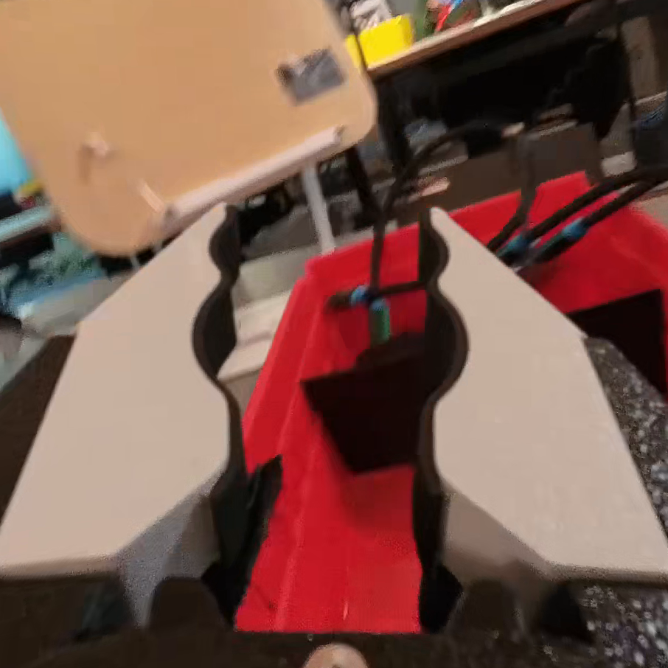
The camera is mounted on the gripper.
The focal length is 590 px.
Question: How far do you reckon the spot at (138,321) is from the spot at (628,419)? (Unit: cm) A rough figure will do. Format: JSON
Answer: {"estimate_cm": 7}

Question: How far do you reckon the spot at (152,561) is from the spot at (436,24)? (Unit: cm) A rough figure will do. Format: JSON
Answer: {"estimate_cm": 242}

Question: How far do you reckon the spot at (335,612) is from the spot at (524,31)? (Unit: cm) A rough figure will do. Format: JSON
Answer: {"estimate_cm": 183}

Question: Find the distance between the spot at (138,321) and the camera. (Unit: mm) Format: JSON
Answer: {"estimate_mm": 95}

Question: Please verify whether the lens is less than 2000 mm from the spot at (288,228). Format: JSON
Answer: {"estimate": false}

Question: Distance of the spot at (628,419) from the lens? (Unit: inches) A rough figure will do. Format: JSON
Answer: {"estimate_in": 3}

